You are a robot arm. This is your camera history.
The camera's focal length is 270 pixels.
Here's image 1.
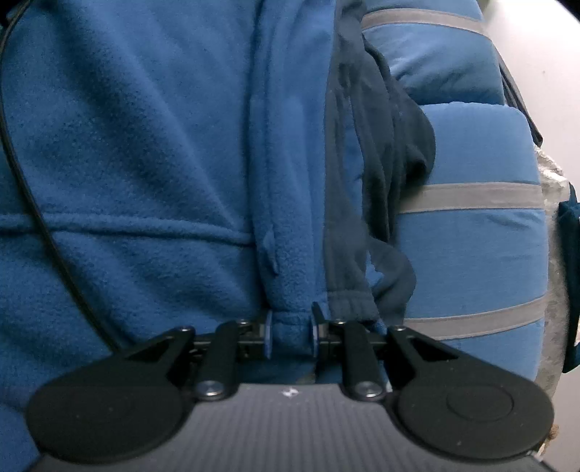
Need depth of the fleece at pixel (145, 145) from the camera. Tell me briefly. 9.9 centimeters or so.
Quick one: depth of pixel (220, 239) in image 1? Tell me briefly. Roughly 13.5 centimeters from the viewpoint.
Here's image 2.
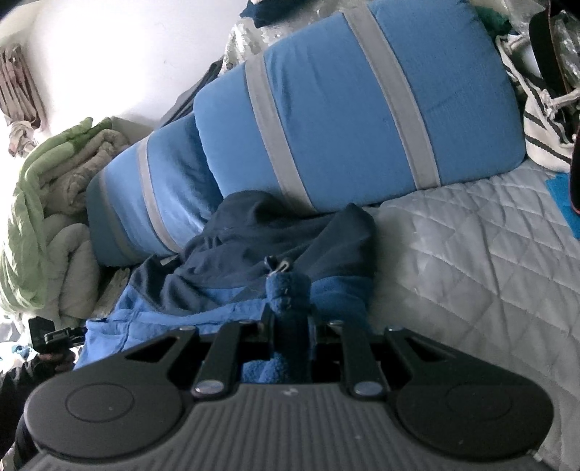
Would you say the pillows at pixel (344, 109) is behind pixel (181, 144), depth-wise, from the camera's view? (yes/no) No.
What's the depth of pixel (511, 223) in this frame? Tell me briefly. About 23.8 centimeters from the camera.
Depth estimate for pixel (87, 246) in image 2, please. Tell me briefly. Approximately 71.7 centimeters.
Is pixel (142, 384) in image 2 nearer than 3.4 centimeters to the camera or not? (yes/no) No.
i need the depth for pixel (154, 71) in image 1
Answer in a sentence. It's roughly 10.1 centimeters from the lens.
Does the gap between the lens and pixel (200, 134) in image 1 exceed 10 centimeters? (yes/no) Yes.
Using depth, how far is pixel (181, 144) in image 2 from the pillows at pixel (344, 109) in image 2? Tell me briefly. 37.3 centimeters or so.
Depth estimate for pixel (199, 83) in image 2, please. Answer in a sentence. Pixel (199, 83) in image 2 sits about 54.8 centimeters away.
